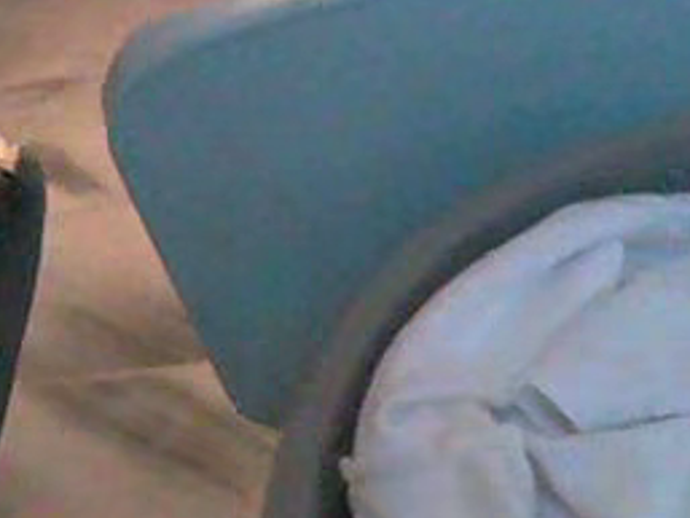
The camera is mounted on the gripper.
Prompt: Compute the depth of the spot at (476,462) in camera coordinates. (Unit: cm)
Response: 26.9 cm

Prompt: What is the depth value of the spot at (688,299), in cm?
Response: 31.8 cm

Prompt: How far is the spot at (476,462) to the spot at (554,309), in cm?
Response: 5.8 cm

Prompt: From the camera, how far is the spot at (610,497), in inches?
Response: 10.4 in

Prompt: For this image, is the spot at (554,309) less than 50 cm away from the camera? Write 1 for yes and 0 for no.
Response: 1

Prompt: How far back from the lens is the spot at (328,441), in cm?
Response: 29.0 cm

